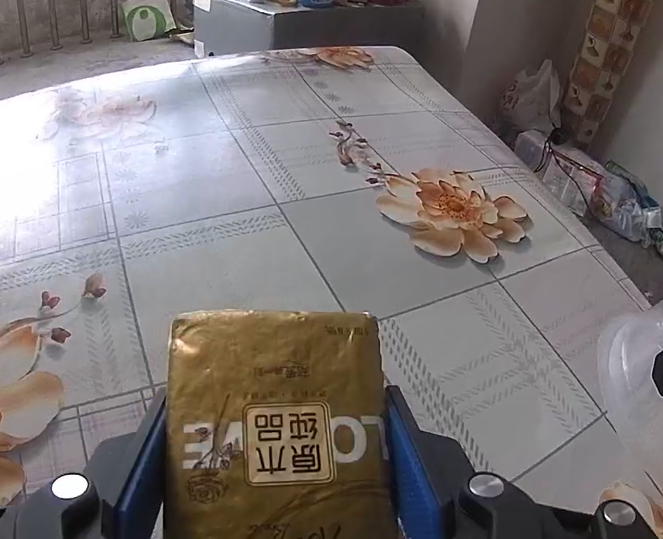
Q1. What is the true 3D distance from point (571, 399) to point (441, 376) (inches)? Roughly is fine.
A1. 3in

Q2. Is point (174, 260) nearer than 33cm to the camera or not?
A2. yes

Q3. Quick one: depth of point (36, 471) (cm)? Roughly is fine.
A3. 14cm

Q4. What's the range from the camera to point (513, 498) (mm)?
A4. 74mm

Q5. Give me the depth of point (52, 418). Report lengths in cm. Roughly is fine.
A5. 16cm

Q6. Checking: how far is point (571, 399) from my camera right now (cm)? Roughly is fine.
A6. 21cm

